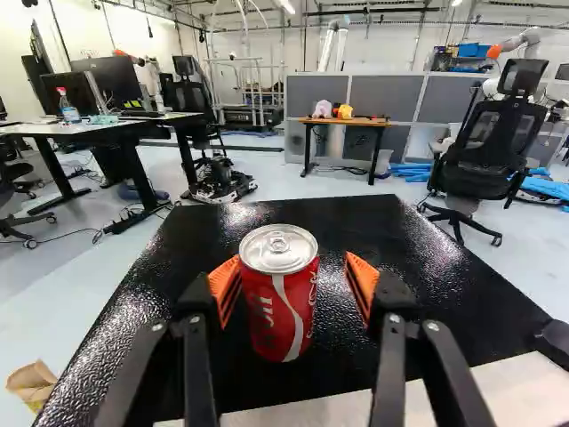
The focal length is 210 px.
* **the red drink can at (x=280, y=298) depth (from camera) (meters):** 0.137
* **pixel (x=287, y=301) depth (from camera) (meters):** 0.139
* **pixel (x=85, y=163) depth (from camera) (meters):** 3.306
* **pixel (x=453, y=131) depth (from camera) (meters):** 1.972
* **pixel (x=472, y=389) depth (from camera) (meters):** 0.085
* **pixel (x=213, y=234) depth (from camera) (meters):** 0.336
